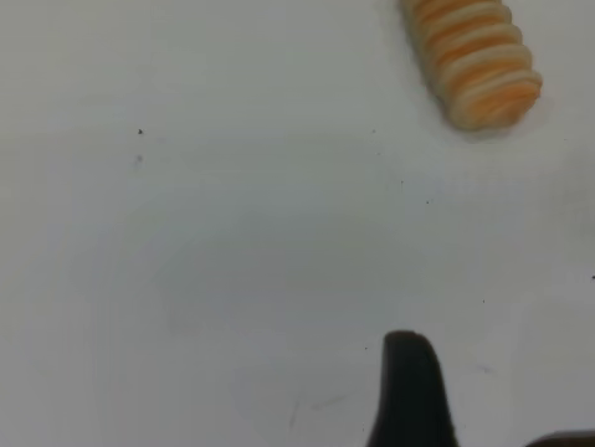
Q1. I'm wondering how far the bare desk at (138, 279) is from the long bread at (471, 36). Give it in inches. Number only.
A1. 10.3

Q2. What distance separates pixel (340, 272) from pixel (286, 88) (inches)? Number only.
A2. 5.5

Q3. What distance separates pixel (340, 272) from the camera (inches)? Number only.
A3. 18.2

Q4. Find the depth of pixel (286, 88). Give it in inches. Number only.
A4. 20.5

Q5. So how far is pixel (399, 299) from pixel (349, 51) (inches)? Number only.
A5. 7.4

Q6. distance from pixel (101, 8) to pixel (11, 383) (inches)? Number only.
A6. 10.8

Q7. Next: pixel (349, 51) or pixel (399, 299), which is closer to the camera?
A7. pixel (399, 299)

